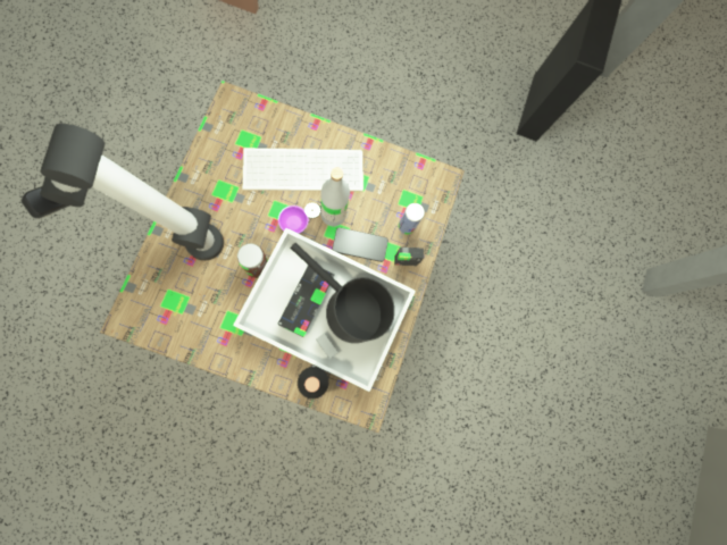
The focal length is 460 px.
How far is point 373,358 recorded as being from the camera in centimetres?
129.2

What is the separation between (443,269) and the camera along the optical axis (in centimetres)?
219.1

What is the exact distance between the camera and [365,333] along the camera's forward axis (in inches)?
50.40

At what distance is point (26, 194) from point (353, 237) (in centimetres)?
80.8

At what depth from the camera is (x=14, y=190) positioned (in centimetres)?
208.1

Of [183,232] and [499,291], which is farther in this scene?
[499,291]

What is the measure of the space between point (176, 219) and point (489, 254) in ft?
5.140

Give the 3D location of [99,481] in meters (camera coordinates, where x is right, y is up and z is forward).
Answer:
(-1.086, -0.862, 1.873)

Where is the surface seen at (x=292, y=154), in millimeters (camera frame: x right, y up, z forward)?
(-215, 356, 1379)

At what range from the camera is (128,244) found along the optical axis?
2.079 meters

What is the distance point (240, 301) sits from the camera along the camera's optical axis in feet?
4.243

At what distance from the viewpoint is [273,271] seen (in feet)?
4.317

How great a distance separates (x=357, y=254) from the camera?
134.4 centimetres

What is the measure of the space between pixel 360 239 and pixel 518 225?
1.214 m

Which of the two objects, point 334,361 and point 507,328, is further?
point 507,328

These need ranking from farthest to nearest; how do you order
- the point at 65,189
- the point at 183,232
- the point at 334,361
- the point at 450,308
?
1. the point at 450,308
2. the point at 334,361
3. the point at 183,232
4. the point at 65,189

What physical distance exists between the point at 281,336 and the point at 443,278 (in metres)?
1.101

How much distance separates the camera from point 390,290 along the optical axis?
1337 mm

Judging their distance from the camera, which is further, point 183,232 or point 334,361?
point 334,361

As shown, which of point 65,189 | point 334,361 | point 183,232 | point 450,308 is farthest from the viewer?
point 450,308

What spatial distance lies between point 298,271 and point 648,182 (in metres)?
2.047

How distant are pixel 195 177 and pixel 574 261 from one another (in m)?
1.805

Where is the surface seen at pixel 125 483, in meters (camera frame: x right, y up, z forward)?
(-0.982, -0.870, 1.881)
